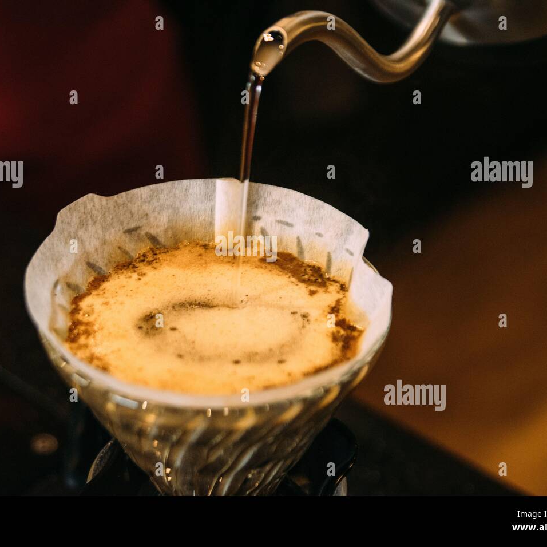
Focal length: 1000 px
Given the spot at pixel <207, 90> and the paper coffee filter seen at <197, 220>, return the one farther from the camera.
The spot at pixel <207, 90>

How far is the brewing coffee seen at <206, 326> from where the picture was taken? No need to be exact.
About 32 cm

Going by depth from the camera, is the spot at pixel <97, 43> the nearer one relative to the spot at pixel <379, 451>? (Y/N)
N

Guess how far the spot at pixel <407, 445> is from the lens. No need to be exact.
About 39 cm

